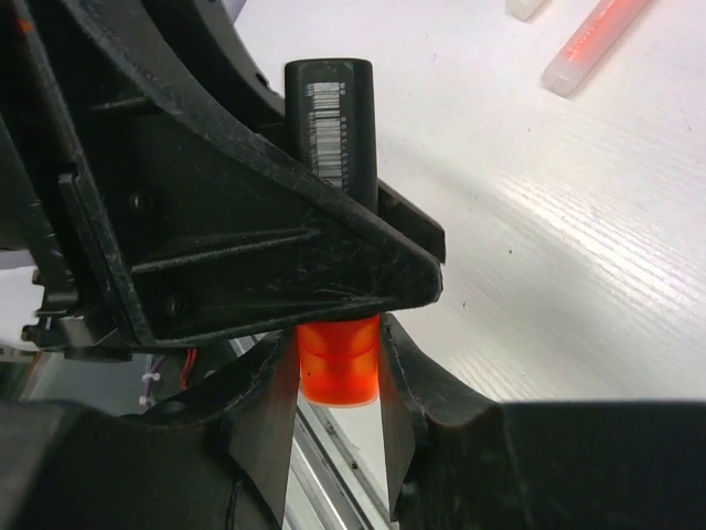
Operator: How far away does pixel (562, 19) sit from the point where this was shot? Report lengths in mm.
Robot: 285 millimeters
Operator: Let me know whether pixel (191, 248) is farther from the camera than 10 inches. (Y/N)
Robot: N
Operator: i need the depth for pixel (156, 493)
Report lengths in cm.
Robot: 4.6 centimeters
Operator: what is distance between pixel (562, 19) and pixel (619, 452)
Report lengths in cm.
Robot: 33.1 centimeters
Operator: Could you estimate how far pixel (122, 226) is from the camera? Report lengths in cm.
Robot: 10.5 centimeters
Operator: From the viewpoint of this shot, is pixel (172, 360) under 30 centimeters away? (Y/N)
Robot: N
